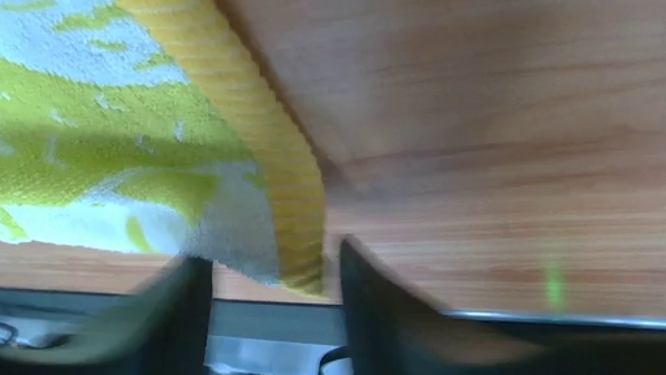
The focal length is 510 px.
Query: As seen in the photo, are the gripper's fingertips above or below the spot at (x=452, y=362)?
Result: Above.
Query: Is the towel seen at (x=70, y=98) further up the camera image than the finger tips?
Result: Yes.
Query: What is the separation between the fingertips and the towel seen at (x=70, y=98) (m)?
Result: 0.073 m.
